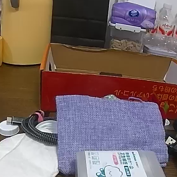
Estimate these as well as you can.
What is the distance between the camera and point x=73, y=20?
The range from the camera to point x=73, y=20 is 71.5 centimetres.
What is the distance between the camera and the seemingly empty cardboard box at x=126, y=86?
The range from the camera to the seemingly empty cardboard box at x=126, y=86 is 37.2 centimetres.
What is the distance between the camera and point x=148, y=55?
The range from the camera to point x=148, y=55 is 59.1 centimetres.
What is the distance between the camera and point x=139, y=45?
The range from the camera to point x=139, y=45 is 73.1 centimetres.
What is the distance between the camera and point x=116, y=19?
The range from the camera to point x=116, y=19 is 70.2 centimetres.
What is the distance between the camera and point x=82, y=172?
The range from the camera to point x=82, y=172 is 20.0 centimetres.
